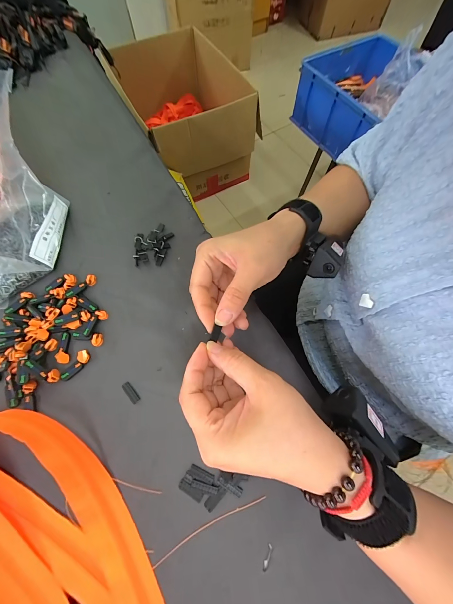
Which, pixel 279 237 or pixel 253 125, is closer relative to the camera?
pixel 279 237

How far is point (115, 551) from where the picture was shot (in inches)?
7.99

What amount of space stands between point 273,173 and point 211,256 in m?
1.34

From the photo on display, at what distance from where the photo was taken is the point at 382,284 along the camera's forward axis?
230 mm

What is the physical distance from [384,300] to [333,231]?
0.11m

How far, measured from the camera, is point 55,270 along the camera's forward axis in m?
0.30

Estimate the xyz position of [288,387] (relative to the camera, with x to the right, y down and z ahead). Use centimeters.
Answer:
(4.6, 6.4, 17.5)

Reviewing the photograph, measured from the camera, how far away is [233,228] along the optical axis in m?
1.29

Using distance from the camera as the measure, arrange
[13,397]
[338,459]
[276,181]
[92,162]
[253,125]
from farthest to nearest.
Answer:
[276,181], [253,125], [92,162], [13,397], [338,459]

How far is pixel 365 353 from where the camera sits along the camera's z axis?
0.26m

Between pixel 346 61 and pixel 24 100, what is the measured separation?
40.47 inches

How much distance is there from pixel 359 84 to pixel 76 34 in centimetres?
97.3

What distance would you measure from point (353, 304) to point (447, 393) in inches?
4.36

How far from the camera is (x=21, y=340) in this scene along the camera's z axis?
0.26 meters

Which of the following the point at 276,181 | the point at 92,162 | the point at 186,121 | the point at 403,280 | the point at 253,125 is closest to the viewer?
the point at 403,280

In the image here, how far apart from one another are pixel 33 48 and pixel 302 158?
130.7 cm

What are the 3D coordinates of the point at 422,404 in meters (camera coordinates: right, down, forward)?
(0.171, 0.089, 0.206)

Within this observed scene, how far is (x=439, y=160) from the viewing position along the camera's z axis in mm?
194

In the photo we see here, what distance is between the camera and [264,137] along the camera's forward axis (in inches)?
58.76

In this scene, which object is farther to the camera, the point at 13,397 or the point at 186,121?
the point at 186,121

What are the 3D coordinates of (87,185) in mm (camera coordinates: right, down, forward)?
(-208, -175, 352)

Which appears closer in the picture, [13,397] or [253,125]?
[13,397]

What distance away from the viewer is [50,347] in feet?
0.87
